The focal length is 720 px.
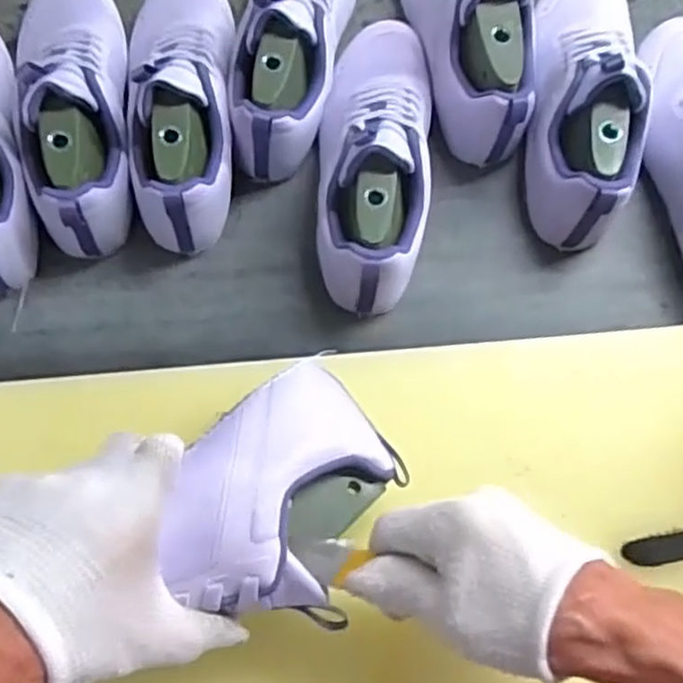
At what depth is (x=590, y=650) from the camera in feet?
0.979

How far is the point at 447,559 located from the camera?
327 millimetres

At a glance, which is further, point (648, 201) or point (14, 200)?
point (648, 201)

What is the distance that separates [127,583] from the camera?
1.070 ft

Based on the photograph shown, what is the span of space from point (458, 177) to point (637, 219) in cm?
14.7

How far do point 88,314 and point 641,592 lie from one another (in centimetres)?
41.5

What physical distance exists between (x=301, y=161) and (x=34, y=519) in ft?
1.235

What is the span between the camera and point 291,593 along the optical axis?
35.8cm

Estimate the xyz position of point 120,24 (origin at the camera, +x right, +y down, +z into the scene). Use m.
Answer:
(-0.189, -0.271, 0.620)

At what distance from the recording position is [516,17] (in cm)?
54.3

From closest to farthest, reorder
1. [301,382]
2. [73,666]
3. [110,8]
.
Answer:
[73,666] → [301,382] → [110,8]

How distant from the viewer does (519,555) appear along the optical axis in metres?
0.316

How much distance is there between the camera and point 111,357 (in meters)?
0.528

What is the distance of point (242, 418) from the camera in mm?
381

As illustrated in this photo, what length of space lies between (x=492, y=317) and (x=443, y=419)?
0.138 m

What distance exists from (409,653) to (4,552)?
9.15 inches

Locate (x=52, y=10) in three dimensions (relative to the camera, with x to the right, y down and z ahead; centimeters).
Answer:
(-24.4, -28.0, 61.2)

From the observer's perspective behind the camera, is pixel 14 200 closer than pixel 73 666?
No

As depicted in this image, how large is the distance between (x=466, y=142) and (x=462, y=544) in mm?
362

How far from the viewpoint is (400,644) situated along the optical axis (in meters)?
0.421

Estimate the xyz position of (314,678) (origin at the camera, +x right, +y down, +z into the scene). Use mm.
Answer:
(-16, 196, 421)

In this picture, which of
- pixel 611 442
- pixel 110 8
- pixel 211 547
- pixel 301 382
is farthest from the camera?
pixel 110 8

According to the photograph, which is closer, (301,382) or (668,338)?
(301,382)
